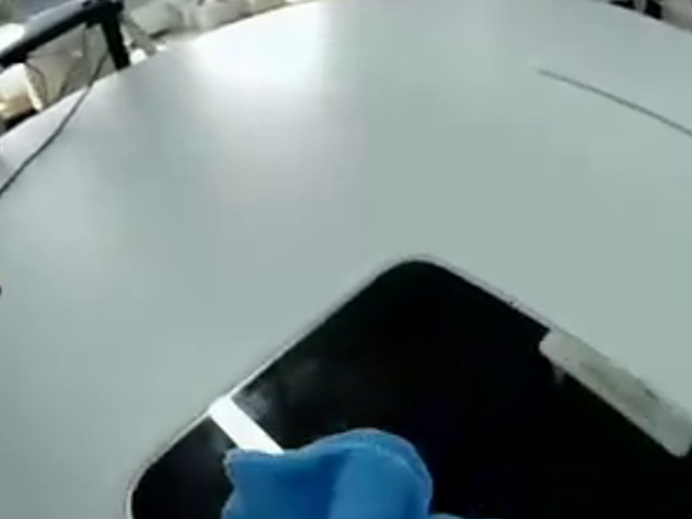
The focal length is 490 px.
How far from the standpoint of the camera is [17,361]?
20.0cm

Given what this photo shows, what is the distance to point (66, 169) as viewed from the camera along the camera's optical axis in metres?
0.360

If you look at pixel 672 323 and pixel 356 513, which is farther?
pixel 672 323

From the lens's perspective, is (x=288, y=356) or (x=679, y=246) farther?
(x=679, y=246)

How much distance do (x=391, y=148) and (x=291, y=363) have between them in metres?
0.175

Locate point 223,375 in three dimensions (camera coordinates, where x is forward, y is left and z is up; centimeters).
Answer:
(18.1, 4.7, -4.3)

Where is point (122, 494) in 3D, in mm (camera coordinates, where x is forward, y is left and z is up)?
(145, 78, -78)

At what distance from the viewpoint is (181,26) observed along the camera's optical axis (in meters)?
4.503

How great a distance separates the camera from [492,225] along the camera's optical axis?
0.240 m

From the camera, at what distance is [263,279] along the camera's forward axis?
0.727 feet

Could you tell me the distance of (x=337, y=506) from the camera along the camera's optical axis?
4.32 inches

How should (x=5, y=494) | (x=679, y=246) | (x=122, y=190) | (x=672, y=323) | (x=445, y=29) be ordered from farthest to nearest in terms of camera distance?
1. (x=445, y=29)
2. (x=122, y=190)
3. (x=679, y=246)
4. (x=672, y=323)
5. (x=5, y=494)

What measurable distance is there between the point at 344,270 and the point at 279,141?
0.475ft

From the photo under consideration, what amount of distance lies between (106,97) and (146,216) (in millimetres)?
317

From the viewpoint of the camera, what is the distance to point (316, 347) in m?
0.184

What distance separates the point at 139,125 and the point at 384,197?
25.6 cm

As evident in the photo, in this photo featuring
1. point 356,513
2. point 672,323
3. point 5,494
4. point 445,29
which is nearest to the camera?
point 356,513

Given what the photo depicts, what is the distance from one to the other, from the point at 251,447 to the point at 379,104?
285 mm

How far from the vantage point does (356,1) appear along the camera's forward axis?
0.742 m

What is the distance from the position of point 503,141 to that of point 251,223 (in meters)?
0.173

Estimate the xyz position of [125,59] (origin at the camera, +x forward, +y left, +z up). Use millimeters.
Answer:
(829, 400, 407)

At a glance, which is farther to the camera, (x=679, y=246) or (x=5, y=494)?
(x=679, y=246)

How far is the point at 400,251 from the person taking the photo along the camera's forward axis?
0.229 meters
